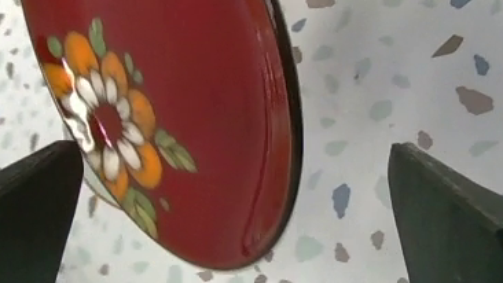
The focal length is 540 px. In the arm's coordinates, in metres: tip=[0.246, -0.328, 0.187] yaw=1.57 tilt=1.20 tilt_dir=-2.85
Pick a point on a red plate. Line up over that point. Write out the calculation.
Red plate: at (169, 73)
Where the gripper would land: (251, 158)
Offset right in the picture ≈ -0.034 m
Offset up in the picture ≈ 0.031 m
Picture right, in the arm's axes = (cos(yaw), sin(yaw)) = (cos(1.57), sin(1.57)) = (0.001, 1.000)
Picture up, in the arm's axes = (-sin(yaw), cos(yaw)) = (-1.000, 0.001)
Move = offset right × picture right + offset up × picture up = -0.034 × (0.001, 1.000) + 0.031 × (-1.000, 0.001) = (-0.031, -0.034) m
Target = tip + move = (0.246, -0.328) + (-0.031, -0.034) = (0.215, -0.362) m
Length of the move = √((-0.031)² + (-0.034)²) = 0.046 m
Already lined up (within 0.02 m)? 0.046 ≥ 0.02, so no
